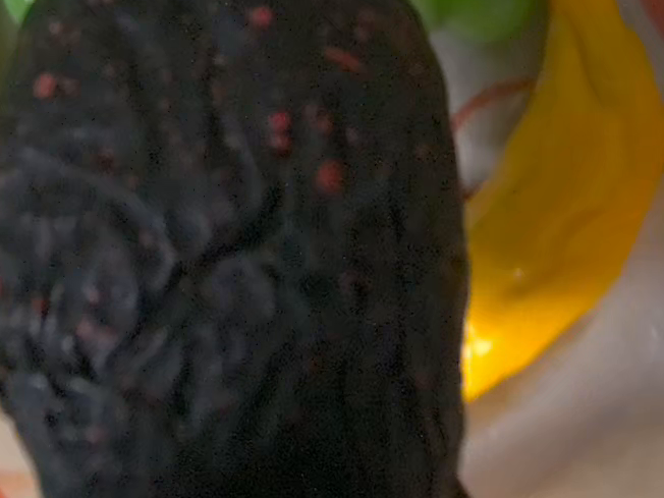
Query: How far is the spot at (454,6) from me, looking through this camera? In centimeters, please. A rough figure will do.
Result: 13 cm
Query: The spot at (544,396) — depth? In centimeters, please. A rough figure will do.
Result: 15 cm
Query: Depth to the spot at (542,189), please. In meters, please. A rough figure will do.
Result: 0.14 m
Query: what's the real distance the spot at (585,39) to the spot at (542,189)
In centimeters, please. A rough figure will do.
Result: 3 cm
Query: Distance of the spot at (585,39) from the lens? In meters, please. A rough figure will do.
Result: 0.13 m
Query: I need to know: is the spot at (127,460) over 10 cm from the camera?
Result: no
